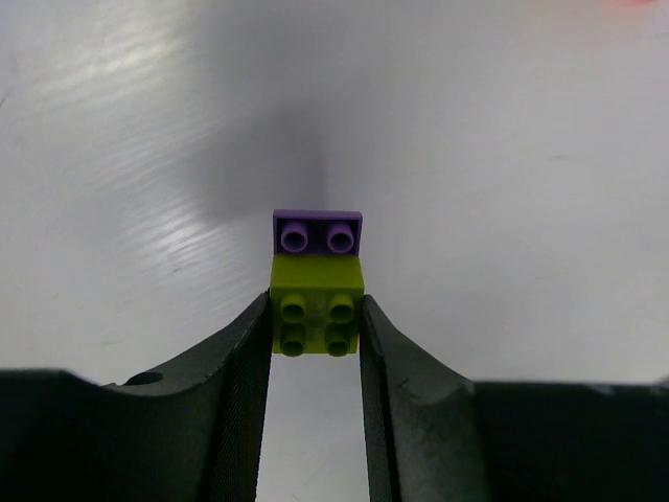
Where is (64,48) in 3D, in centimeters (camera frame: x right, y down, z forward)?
(-9.8, -7.5, 14.8)

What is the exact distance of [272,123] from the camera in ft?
0.580

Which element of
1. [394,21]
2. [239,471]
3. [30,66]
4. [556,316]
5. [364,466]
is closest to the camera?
[239,471]

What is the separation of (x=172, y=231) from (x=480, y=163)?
155 millimetres

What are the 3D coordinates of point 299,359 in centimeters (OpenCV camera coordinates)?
(-1.9, 6.1, 23.7)

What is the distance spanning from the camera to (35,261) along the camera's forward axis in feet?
0.584

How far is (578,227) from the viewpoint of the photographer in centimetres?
24.5

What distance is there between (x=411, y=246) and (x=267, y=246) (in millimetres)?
77

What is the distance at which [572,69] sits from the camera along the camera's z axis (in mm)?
199

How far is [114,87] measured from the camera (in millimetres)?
157

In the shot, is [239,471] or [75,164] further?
[75,164]

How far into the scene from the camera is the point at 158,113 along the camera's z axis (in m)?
0.164

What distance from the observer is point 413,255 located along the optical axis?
0.224 metres

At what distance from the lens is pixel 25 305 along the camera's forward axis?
18.5 centimetres

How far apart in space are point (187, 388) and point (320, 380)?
7.48 inches

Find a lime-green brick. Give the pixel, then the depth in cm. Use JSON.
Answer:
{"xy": [316, 315], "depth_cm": 14.0}

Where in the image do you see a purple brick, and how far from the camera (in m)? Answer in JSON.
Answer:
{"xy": [316, 233], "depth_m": 0.147}

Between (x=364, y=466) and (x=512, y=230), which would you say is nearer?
(x=512, y=230)

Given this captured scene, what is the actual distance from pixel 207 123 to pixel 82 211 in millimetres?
66
